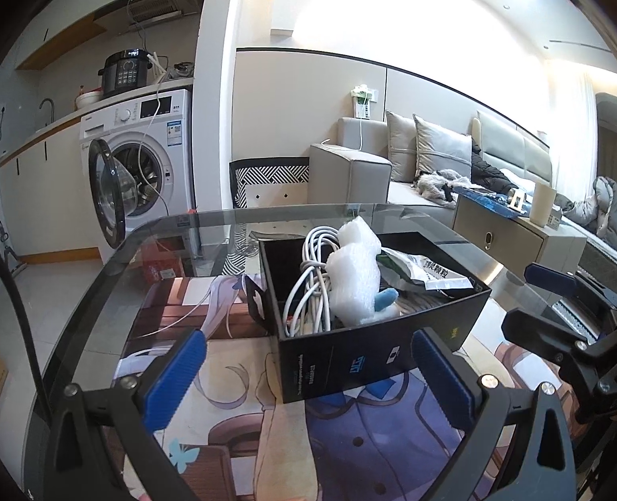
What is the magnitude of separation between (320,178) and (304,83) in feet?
2.280

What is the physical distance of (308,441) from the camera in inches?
4.98

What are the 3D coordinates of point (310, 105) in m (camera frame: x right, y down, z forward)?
(0.011, -0.950, 1.410)

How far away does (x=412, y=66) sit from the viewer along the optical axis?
1.360 meters

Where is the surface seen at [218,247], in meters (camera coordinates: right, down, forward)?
(-0.141, -0.006, 0.366)

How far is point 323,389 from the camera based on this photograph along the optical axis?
0.517ft

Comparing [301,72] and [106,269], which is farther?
[301,72]

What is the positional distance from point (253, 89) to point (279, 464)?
169.0 centimetres

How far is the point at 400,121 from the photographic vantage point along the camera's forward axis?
130.1 centimetres

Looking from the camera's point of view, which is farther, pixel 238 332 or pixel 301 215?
pixel 301 215

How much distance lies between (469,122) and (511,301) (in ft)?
6.931

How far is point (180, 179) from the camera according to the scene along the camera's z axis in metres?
0.955

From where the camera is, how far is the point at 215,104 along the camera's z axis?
0.868m

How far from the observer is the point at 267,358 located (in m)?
0.191

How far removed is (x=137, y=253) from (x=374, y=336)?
385mm

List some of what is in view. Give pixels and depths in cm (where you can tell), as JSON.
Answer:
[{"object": "glass bench", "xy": [124, 263]}, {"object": "printed mat", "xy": [240, 392], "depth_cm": 15.9}]

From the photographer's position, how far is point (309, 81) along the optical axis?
132.7 cm

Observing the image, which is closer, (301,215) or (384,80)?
(301,215)
